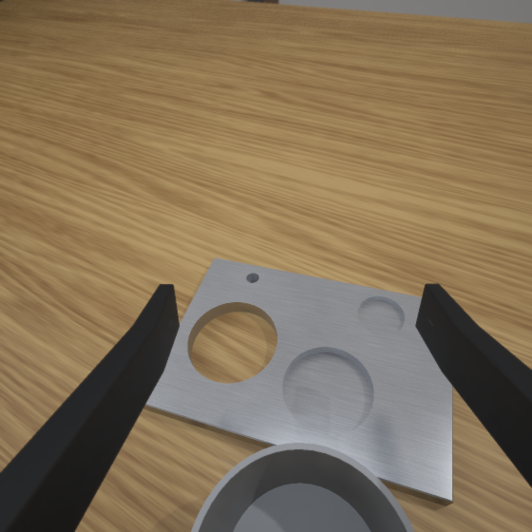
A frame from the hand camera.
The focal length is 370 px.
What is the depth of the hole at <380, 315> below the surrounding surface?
3 mm

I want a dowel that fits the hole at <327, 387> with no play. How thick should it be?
41 mm

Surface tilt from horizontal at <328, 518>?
0°

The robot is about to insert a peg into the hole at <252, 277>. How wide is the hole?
7 mm

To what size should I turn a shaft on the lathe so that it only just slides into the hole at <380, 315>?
23 mm

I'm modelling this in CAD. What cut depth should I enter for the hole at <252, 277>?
7 mm

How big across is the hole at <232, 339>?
46 mm

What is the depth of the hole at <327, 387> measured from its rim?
6 mm

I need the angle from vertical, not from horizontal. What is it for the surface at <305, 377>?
90°

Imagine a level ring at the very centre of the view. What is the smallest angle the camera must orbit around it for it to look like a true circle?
41°

